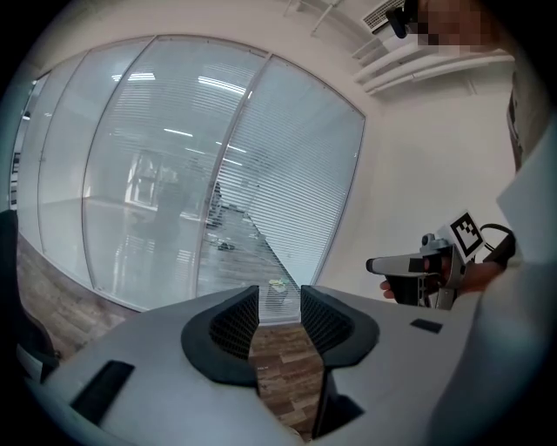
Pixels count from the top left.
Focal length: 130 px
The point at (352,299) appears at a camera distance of 0.077 meters.
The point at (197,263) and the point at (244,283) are 0.402 meters apart.
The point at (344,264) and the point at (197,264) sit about 1.285 meters from each other.
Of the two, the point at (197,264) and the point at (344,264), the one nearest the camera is the point at (197,264).
